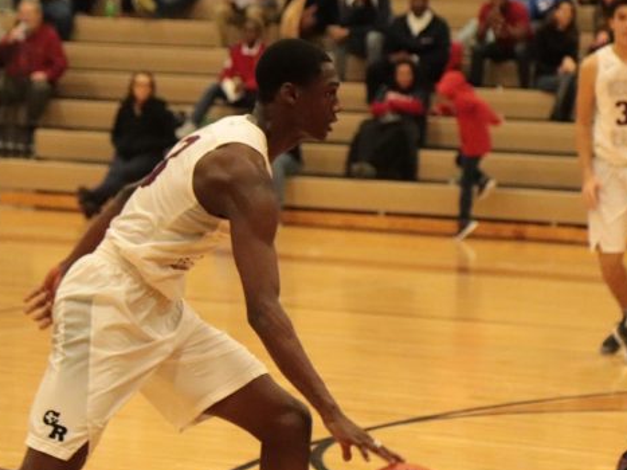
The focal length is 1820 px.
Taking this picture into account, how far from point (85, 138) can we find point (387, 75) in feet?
11.8

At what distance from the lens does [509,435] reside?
807 centimetres

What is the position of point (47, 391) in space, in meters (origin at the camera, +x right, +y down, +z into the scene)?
(-0.71, 0.42, 4.89)

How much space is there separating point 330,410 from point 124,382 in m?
0.71

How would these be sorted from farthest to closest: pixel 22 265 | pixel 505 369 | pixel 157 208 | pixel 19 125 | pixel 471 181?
pixel 19 125
pixel 471 181
pixel 22 265
pixel 505 369
pixel 157 208

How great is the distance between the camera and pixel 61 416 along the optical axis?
486cm

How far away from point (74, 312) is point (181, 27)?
16978 millimetres

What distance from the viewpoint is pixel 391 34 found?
19.0 meters

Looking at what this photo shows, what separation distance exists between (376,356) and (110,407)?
5422 mm

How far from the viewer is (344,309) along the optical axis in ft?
40.1

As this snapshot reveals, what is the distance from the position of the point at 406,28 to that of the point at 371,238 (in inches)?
102

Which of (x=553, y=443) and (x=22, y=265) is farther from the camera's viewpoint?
(x=22, y=265)

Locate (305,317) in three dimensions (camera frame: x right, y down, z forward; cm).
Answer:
(-5, 53, 1178)

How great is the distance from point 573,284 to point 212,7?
8990 mm

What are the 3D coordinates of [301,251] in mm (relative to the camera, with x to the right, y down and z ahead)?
(-105, 146, 15902)

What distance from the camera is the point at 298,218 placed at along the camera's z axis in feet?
61.4

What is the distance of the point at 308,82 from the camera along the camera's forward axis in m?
4.88

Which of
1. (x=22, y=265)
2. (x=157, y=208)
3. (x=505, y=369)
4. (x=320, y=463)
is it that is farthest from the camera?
(x=22, y=265)

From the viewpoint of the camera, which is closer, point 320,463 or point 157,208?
point 157,208

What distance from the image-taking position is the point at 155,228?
4.98 m

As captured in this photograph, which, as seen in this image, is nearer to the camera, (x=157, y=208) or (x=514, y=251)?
(x=157, y=208)

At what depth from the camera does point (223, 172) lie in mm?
4779

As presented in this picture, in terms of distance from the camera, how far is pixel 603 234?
33.9 ft
